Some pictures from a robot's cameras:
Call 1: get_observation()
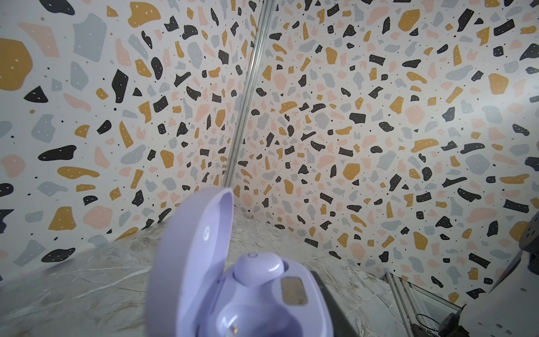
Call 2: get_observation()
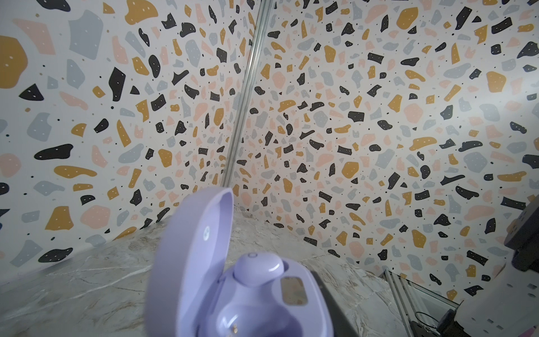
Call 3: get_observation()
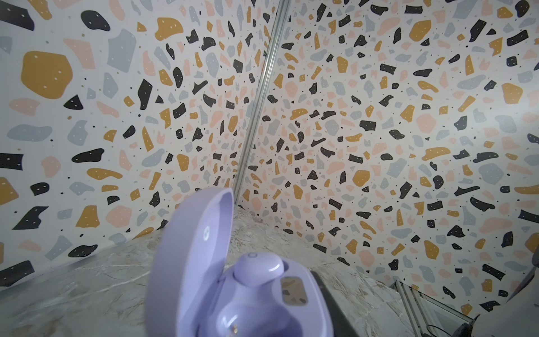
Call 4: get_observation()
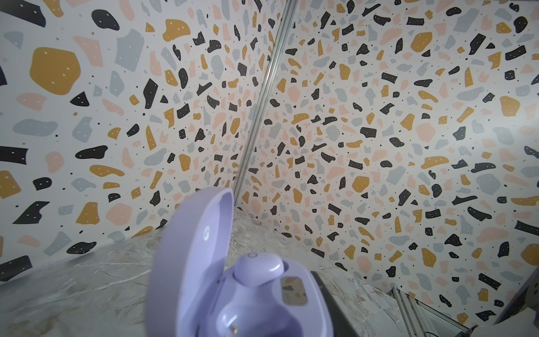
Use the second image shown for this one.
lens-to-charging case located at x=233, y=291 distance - 7.8 cm
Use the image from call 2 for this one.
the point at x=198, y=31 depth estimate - 51.0 cm
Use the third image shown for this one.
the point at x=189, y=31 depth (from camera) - 45.7 cm
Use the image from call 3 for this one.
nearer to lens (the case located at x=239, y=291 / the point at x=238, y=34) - the case located at x=239, y=291
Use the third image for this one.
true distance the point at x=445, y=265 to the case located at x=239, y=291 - 88.5 cm
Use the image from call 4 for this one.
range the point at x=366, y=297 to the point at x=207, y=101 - 75.4 cm
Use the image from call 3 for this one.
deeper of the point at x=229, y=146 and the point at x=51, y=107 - the point at x=229, y=146
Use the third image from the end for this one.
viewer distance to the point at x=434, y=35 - 59.9 cm
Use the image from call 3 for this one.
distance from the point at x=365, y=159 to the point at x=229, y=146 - 53.1 cm
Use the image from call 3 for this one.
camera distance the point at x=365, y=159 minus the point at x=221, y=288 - 64.0 cm
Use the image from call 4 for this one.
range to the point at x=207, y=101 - 57.4 cm
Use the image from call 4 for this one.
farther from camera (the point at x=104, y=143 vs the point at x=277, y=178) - the point at x=277, y=178
